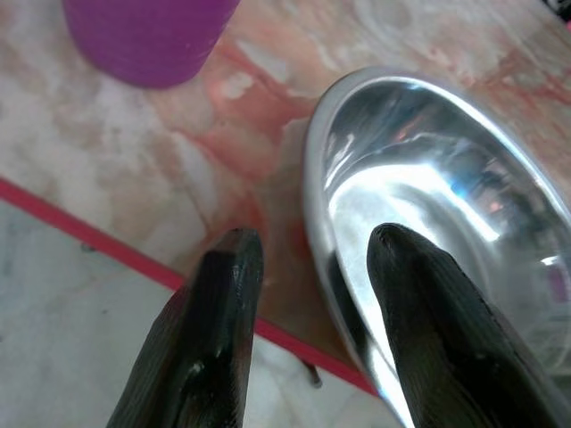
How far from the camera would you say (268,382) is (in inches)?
34.57

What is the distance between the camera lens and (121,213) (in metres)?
0.128

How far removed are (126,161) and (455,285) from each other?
0.122 meters

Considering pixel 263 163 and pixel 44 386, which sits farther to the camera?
pixel 44 386

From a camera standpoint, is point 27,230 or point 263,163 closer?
point 263,163

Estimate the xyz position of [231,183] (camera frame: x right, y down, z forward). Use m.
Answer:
(-0.025, -0.015, 0.156)

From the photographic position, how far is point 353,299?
3.78 inches

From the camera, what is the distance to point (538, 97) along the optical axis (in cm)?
42.2

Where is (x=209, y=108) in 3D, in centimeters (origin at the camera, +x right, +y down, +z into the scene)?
(-3.7, -5.1, 16.9)

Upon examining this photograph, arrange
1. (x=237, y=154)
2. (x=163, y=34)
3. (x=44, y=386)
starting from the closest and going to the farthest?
(x=163, y=34) < (x=237, y=154) < (x=44, y=386)

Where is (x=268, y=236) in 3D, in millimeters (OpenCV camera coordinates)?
(-8, 8, 153)

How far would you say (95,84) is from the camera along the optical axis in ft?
0.479

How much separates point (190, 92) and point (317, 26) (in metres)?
0.130

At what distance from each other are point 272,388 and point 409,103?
85.2 cm

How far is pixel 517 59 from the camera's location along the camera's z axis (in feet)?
1.486

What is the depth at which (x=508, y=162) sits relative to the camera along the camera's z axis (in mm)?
191

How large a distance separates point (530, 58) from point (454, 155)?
424 millimetres

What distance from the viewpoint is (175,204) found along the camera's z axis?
0.457 feet

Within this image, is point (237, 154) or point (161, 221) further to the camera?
point (237, 154)

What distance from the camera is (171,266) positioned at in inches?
5.07

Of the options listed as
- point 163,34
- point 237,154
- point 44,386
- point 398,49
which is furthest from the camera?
point 44,386

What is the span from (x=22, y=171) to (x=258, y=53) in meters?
0.137

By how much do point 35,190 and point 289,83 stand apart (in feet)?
0.453
